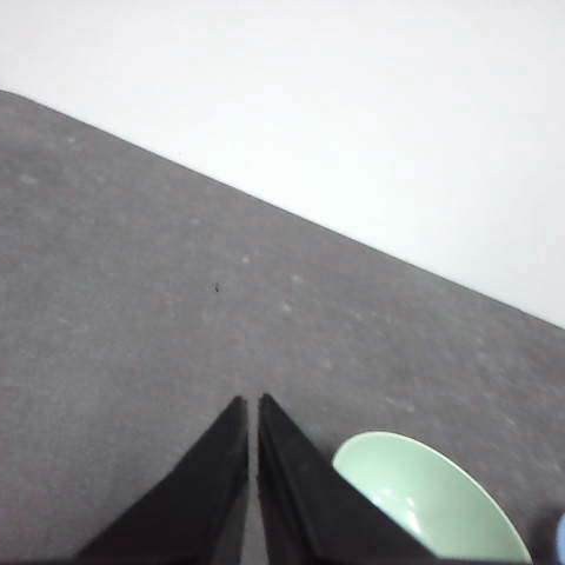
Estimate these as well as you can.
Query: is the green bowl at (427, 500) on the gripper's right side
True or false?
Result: True
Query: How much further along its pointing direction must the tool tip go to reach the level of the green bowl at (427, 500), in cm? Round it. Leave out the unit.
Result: 18
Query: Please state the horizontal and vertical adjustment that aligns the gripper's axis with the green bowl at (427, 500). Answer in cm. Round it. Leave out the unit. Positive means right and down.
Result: 12, 19
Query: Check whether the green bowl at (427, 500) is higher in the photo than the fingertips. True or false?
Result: False
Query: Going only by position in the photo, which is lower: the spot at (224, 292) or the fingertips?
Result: The fingertips
